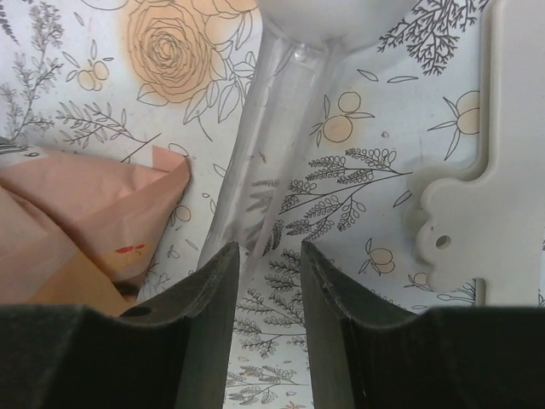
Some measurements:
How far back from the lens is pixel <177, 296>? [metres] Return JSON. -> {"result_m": 0.086}
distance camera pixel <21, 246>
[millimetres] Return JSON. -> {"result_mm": 121}
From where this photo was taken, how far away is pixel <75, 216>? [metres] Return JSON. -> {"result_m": 0.140}
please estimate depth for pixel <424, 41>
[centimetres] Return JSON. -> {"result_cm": 11.0}
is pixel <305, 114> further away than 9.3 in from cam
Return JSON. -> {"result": false}
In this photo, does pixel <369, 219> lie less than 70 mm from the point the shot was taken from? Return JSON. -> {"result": false}
